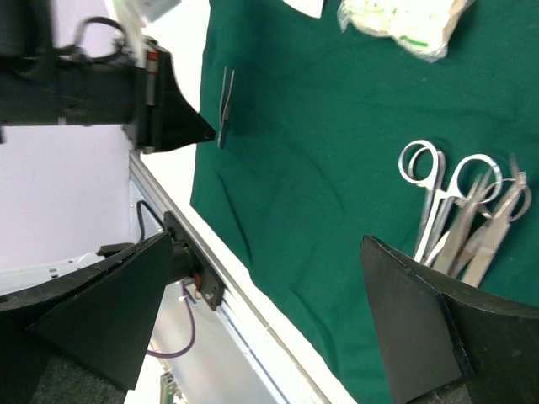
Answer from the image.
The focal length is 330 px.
Relative to the end effector, the white packet at (422, 25) falls on the right.
Looking down the gripper's axis, the fingertips are behind the white packet at (422, 25) by 12.3 cm.
